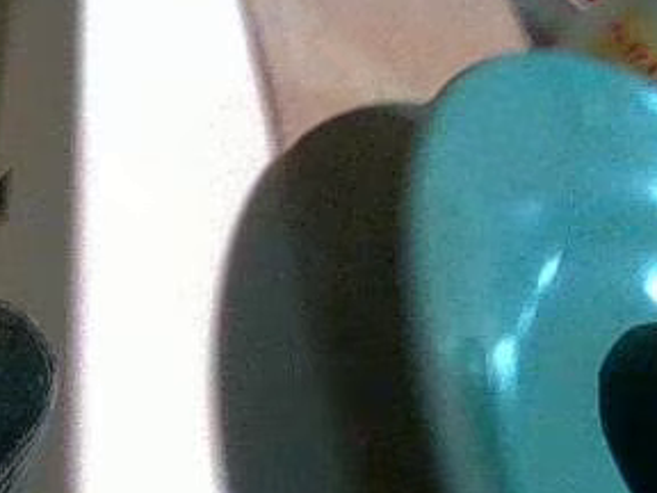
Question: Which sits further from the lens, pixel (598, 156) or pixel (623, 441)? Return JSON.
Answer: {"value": "pixel (598, 156)"}

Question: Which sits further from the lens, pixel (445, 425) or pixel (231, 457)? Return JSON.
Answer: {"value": "pixel (231, 457)"}

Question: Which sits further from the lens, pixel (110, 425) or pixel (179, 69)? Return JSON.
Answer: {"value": "pixel (179, 69)"}

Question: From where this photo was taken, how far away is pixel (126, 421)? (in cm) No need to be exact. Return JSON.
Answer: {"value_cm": 13}

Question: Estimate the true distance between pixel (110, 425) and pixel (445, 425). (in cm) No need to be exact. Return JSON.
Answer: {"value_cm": 5}

